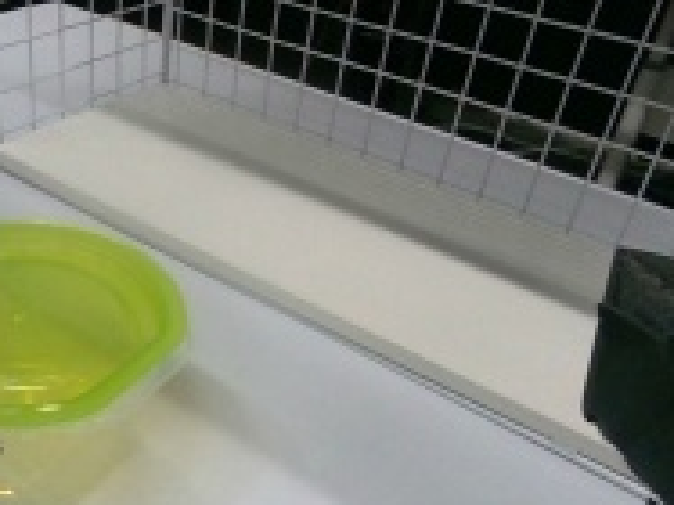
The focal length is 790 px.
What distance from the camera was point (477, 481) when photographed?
0.307 m

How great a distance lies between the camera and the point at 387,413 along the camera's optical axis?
1.076 feet

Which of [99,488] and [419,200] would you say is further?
[419,200]

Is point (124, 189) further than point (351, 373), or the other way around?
point (124, 189)

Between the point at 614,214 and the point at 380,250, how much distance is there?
16.8cm

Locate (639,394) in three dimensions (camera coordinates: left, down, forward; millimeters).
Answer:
(-33, 16, 93)

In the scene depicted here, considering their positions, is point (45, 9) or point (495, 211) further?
point (45, 9)

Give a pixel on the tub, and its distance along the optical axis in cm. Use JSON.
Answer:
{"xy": [66, 326], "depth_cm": 29.3}

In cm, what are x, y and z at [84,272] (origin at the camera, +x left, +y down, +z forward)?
(9.6, 0.8, 28.9)

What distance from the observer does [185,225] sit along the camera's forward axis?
398mm

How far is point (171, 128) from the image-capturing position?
1.605 feet

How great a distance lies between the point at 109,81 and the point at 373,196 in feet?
0.799

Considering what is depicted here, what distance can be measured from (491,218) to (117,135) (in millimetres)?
226

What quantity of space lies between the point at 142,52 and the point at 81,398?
0.471 metres

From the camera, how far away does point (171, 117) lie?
503mm

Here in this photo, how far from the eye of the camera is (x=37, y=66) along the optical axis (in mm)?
574

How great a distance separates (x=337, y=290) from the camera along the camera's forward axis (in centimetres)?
37.4

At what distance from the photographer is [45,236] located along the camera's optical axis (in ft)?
0.944
